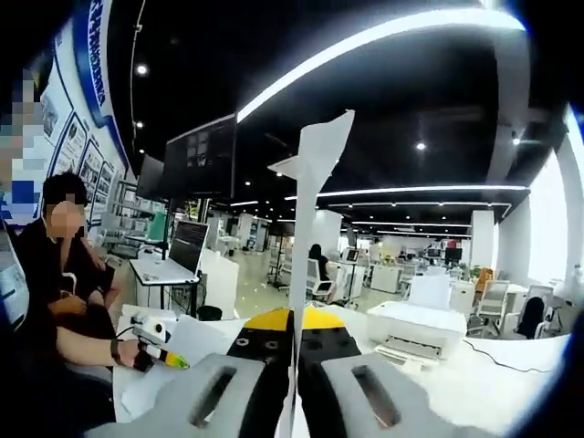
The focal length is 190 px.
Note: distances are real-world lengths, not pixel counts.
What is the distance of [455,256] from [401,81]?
5.218m

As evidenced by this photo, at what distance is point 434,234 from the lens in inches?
206.11

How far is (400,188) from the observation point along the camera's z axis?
377.2 cm

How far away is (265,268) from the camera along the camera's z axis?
5.017 m

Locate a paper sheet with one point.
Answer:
(317, 164)

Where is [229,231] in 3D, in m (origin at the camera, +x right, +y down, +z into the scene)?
(-1.779, 0.275, 5.196)

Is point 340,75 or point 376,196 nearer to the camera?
point 340,75

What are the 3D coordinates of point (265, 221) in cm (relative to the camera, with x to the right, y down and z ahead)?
(-75.5, -0.7, 536.7)

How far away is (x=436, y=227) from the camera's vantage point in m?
5.208

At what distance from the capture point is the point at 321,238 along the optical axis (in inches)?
238.65

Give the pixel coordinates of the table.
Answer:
(474, 388)

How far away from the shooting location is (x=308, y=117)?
2.492 metres

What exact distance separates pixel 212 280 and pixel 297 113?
8.098 ft

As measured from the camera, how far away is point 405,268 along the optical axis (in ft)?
15.054

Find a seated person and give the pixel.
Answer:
(64,274)

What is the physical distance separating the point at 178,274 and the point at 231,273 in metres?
1.463

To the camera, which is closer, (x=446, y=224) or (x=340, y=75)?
(x=340, y=75)

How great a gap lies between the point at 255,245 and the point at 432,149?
4740mm

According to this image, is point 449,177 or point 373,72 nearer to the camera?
point 373,72

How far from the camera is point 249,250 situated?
5173 millimetres
